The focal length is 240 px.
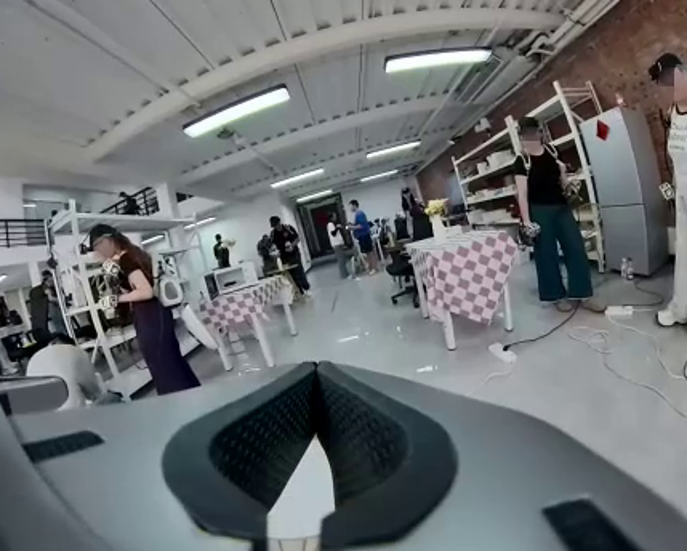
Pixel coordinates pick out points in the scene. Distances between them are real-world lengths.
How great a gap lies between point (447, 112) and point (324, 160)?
2.63 meters

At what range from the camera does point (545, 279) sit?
5.922 feet

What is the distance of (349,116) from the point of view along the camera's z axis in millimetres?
3402

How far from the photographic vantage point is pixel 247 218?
15.764 ft

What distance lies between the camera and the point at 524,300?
209.3cm

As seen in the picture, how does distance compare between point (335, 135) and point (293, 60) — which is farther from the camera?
point (335, 135)

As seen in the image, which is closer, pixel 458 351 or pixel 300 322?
pixel 458 351

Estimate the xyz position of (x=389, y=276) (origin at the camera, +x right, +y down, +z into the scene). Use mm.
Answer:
(876, 21, 4548)

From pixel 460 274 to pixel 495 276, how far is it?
11.02 inches

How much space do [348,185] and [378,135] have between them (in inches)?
47.75

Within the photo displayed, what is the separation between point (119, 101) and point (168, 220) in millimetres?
1652

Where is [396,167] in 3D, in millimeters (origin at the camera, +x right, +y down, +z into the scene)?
(1140, -2241, 4731)

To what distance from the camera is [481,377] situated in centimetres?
137.3

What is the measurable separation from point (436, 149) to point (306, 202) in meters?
3.08

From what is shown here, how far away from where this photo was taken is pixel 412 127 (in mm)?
4288

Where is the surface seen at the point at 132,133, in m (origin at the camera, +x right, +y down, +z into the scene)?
(-2.183, -1.438, 1.703)

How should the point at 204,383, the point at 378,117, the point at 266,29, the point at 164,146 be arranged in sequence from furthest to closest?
1. the point at 378,117
2. the point at 164,146
3. the point at 204,383
4. the point at 266,29

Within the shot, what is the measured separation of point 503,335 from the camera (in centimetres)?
170.1

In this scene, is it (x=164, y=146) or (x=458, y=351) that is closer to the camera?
(x=458, y=351)

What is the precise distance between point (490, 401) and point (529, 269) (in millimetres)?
2395

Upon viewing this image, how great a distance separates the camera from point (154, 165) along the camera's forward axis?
290.8 cm

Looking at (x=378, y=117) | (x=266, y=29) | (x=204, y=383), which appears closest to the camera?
(x=266, y=29)

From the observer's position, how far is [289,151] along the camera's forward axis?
4.04m
